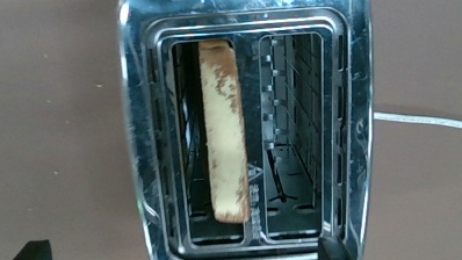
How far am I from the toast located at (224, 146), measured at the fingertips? 120 millimetres
